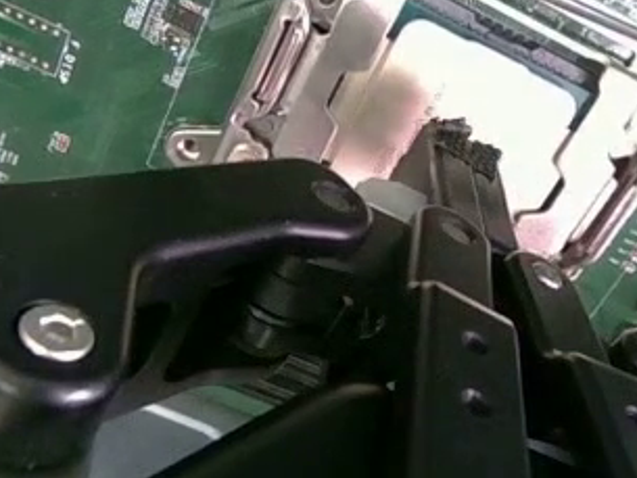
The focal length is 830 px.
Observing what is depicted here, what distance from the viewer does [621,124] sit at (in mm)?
161

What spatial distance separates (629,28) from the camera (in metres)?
0.157

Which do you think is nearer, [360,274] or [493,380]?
[493,380]

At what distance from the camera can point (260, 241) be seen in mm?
103

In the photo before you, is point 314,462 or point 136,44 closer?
point 314,462

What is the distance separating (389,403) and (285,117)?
0.090 meters

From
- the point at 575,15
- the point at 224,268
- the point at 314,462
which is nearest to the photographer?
the point at 314,462

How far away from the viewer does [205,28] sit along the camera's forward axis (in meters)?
0.167

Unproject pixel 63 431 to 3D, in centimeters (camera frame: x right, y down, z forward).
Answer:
(-2.2, 1.7, 7.3)

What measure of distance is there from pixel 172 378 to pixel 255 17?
0.281ft

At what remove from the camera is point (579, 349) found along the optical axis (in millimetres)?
109

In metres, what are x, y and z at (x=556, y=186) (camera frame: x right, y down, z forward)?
(0.049, -0.011, 0.168)

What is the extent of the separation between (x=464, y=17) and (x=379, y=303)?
71 mm

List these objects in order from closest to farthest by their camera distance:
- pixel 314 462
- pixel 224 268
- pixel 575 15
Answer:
pixel 314 462
pixel 224 268
pixel 575 15

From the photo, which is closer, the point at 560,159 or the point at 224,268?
the point at 224,268

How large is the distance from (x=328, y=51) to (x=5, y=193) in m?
0.085

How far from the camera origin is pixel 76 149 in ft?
0.598

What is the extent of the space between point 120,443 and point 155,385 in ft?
0.353

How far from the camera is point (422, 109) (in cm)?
16.3

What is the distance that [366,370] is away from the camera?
0.341 feet

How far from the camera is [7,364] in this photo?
70 mm

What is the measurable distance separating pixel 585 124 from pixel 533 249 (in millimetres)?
30

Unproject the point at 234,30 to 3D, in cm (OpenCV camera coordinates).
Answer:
(-1.6, -4.2, 16.6)
